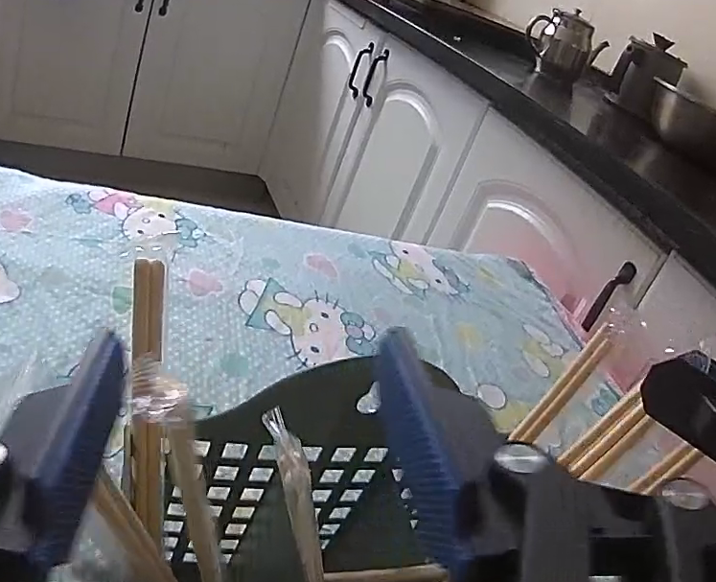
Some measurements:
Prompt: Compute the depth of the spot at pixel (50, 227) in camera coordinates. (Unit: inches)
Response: I'd say 17.1 inches.

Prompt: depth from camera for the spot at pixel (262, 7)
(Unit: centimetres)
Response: Looks like 138.7 centimetres.

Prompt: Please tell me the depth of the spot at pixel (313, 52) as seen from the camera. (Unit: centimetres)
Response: About 141.1 centimetres.

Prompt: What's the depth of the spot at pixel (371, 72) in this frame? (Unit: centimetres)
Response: Looks like 113.4 centimetres.

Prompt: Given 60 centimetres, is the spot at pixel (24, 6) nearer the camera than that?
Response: no

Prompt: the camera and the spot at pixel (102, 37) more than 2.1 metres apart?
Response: no

